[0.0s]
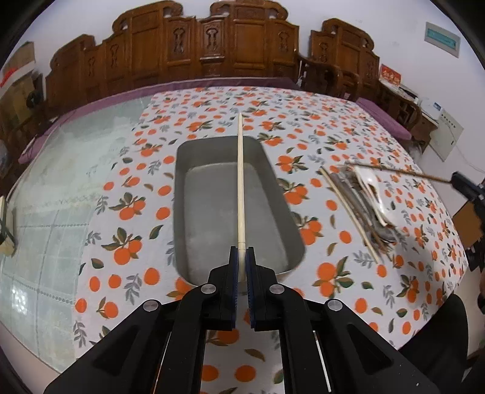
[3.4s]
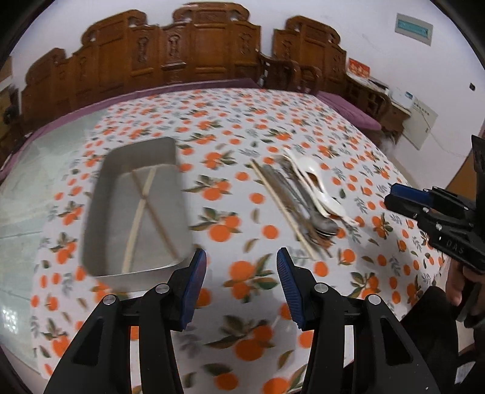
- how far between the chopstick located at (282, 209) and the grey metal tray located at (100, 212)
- around 251 mm
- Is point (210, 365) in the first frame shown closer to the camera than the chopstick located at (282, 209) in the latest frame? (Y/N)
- Y
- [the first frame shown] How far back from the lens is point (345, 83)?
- around 734 mm
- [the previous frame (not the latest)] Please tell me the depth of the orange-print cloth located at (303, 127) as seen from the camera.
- around 411 mm
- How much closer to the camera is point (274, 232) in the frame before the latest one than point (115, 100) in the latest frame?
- 581 mm
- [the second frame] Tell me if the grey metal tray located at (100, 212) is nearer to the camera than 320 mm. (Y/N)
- Y
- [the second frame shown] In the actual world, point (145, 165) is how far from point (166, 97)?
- around 393 mm
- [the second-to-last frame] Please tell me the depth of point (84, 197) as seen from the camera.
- around 254 mm
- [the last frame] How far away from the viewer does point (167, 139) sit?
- around 256 mm
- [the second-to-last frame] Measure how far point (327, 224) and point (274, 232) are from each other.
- around 82 mm
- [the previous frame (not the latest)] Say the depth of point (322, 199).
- around 275 mm
